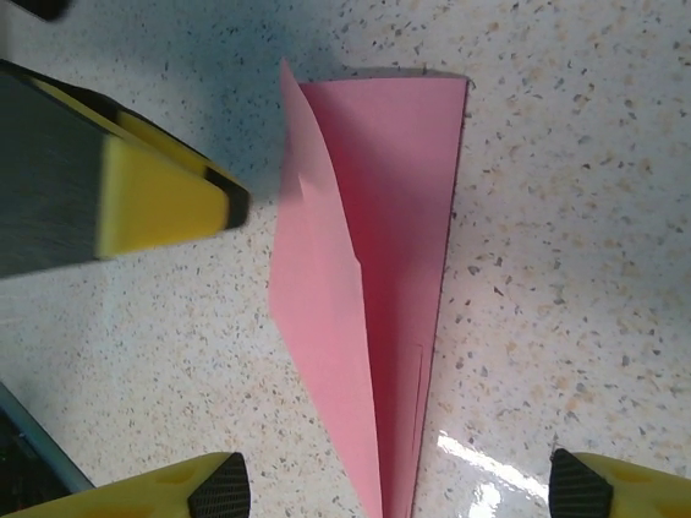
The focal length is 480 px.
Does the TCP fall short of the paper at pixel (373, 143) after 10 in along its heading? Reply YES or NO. NO
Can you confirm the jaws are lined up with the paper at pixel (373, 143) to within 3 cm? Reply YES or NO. NO
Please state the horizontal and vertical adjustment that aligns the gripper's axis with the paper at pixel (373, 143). left: 0.4 in and up: 1.7 in
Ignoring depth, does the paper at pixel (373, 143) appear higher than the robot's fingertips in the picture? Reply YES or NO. YES
